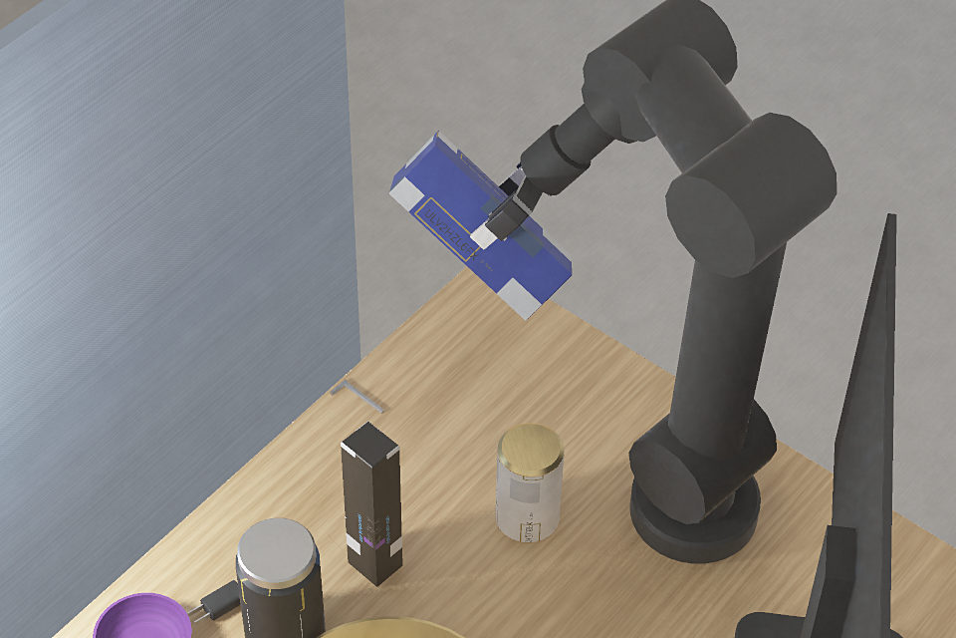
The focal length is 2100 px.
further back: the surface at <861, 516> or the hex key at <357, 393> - the hex key at <357, 393>
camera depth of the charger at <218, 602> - 2.08 meters
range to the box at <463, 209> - 2.11 meters
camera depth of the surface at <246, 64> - 2.21 meters
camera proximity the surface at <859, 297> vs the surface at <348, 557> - the surface at <348, 557>
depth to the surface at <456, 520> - 2.16 meters
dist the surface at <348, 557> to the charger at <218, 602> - 0.14 meters
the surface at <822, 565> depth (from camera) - 1.83 meters
